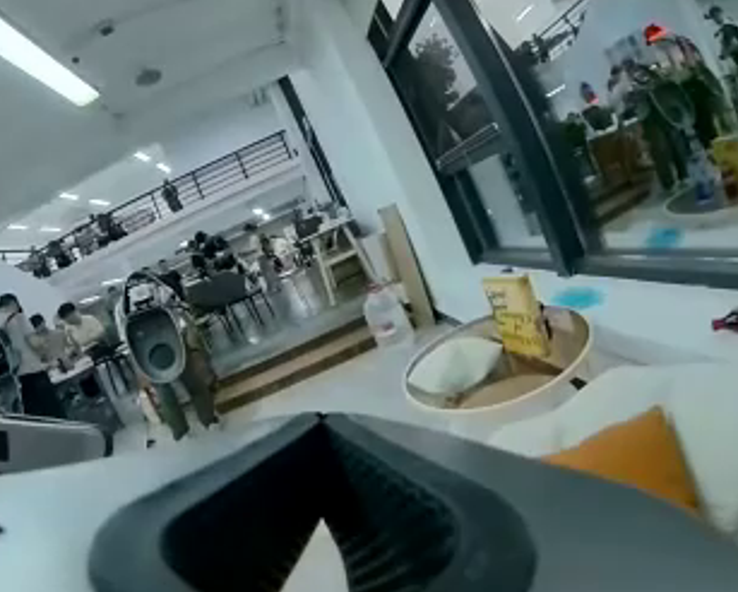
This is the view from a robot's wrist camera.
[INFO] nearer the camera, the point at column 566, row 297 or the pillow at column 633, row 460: the pillow at column 633, row 460
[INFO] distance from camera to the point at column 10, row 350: 2.39 m
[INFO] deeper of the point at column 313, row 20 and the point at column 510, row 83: the point at column 313, row 20
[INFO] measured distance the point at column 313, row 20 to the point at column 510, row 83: 1.63 m
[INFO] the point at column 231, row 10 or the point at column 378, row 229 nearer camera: the point at column 231, row 10
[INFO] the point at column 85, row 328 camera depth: 3.07 m
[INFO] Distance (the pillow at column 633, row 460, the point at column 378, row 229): 3.07 m
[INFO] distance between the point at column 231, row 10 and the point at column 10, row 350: 3.50 m
